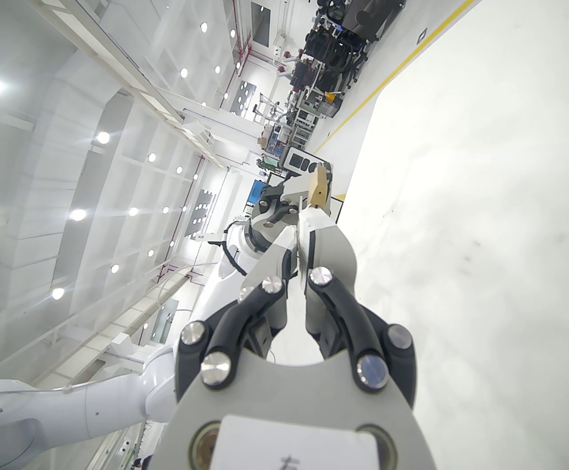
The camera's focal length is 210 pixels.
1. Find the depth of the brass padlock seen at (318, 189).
0.17 m
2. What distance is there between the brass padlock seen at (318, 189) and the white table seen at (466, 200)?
0.19 m
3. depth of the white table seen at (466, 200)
0.23 m
